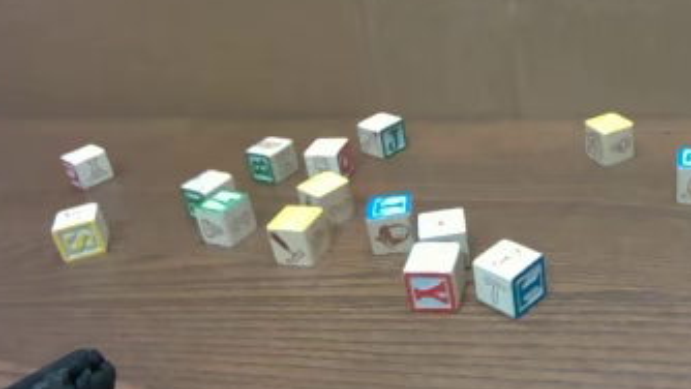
Prompt: Am I right that the point at column 100, row 315 is closer to the camera than the point at column 305, row 36, or not? (yes/no)
Response: Yes

Prompt: How far back from the lens is the point at column 646, row 327 (cm)? A rough figure will do.
Response: 35 cm

Prompt: Please compute the straight-line distance between the point at column 183, row 118 and the point at column 100, row 315. In cm, please. A rough figure will do.
Response: 37 cm

Prompt: Please determine how far apart the point at column 580, row 7 and the point at column 305, row 36 are. In cm, please. A rough figure will do.
Response: 29 cm

